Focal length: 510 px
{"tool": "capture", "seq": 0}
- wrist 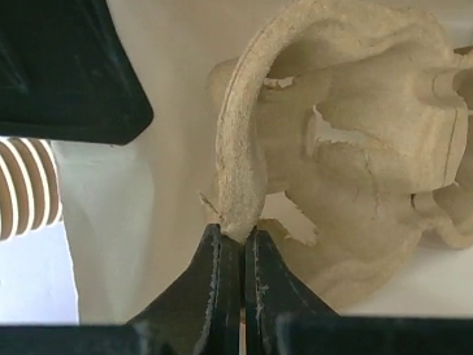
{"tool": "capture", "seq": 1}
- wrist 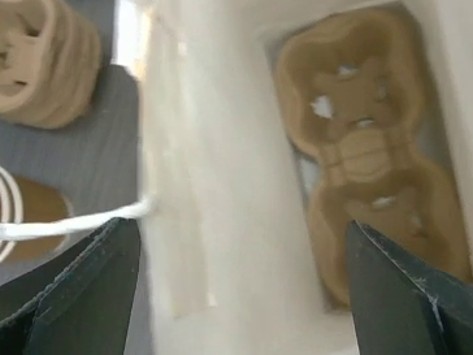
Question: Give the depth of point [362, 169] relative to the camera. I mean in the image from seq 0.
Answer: 188 millimeters.

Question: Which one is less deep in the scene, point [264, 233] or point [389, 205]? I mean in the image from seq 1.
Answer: That would be point [264, 233].

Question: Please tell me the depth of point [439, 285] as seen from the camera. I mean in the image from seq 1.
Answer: Approximately 95 millimeters.

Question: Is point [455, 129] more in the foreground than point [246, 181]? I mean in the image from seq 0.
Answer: No.

